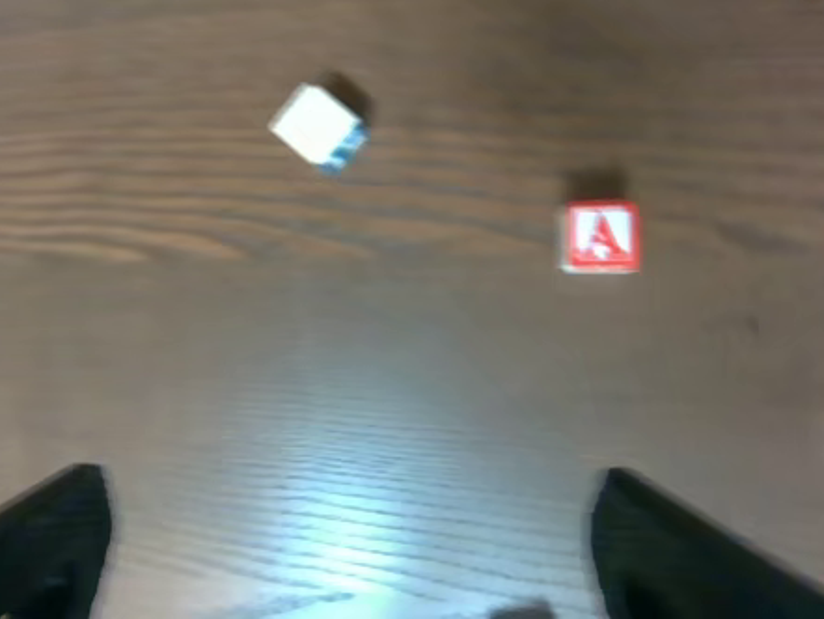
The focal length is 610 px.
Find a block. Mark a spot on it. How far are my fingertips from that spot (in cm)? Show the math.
Where the fingertips would meet: pixel (339, 498), depth ≈ 9.5 cm
Block: pixel (599, 224), depth ≈ 27.0 cm
Forward = object depth - fingertip depth = 27.0 - 9.5 = 17.5 cm
Right of the fingertips ≈ 11.4 cm
Down from the fingertips ≈ -6.0 cm
Distance = sqrt(forward^2 + right^2 + down^2) = sqrt(17.5^2 + 11.4^2 + (-6.0)^2) = 21.7 cm
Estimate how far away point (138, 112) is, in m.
0.357
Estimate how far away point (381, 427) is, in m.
0.322
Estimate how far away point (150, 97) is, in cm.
35.6
